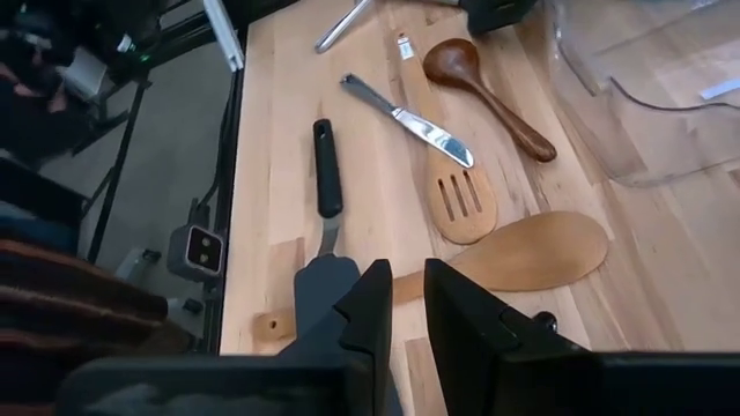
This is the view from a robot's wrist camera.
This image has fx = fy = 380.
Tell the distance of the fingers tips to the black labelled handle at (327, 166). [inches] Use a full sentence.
The straight-line distance between the gripper tips and the black labelled handle at (327, 166) is 12 inches.
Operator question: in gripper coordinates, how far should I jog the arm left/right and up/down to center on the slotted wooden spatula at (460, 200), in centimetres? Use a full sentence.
Move the gripper 6 centimetres to the right and 5 centimetres down.
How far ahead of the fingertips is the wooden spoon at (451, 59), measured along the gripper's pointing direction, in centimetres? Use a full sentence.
The remaining forward travel before the fingers are even with the wooden spoon at (451, 59) is 34 centimetres.
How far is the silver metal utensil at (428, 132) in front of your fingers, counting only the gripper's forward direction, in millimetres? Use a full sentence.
Along the gripper's pointing direction, the silver metal utensil at (428, 132) lies ahead of the fingertips by 286 millimetres.
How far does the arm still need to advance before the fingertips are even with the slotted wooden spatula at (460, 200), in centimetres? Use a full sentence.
The axial distance from the jaws to the slotted wooden spatula at (460, 200) is 22 centimetres.
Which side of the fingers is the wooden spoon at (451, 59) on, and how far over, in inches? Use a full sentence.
Laterally, the wooden spoon at (451, 59) lies away from the gripper tips by 3 inches to the right.
